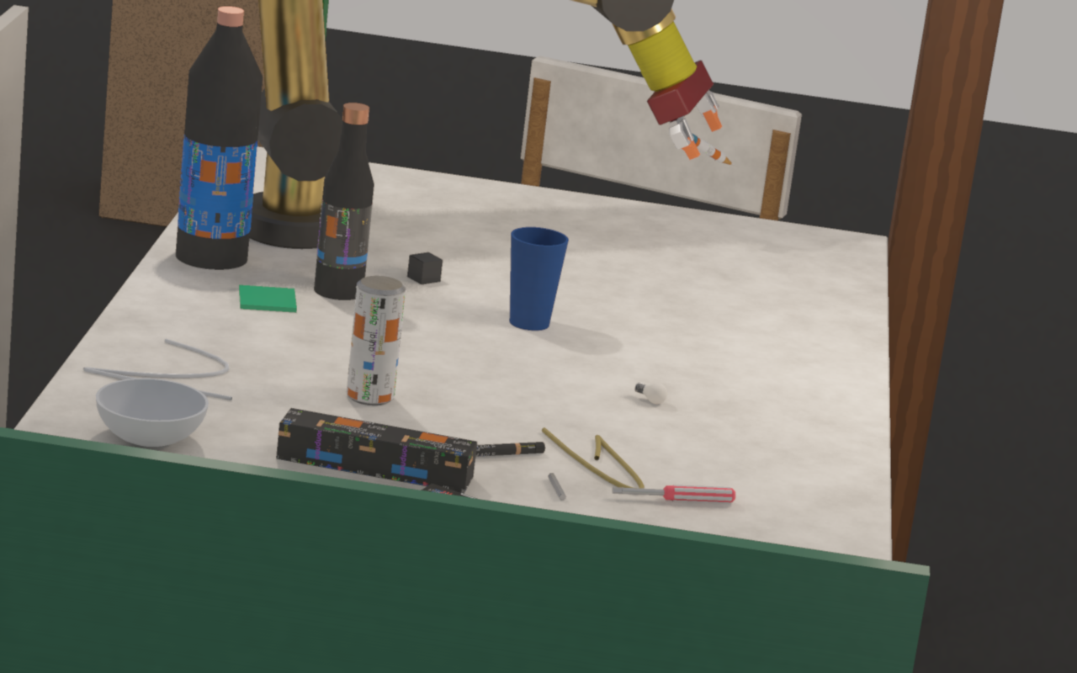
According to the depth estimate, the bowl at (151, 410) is 302 cm from the camera.
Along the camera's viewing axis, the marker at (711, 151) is 376 cm out.
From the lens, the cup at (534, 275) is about 337 cm away.
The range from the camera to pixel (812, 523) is 297 cm.
